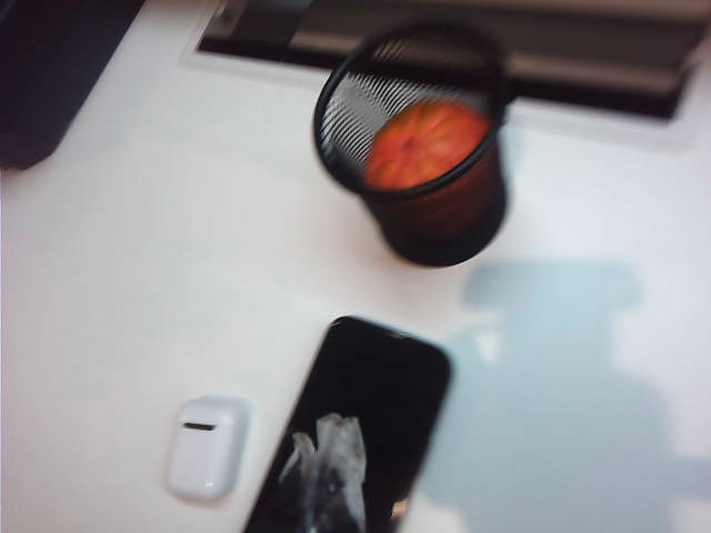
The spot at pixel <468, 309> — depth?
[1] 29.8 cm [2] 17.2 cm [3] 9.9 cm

[1]

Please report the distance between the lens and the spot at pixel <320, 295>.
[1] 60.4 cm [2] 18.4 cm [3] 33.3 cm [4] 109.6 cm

[3]

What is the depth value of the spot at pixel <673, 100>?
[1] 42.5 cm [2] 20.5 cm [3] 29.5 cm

[3]

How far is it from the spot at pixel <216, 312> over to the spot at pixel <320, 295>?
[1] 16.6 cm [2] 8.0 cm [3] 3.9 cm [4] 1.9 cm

[2]

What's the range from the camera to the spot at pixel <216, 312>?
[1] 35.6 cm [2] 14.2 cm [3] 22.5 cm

[1]

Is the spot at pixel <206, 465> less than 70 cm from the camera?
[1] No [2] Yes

[2]

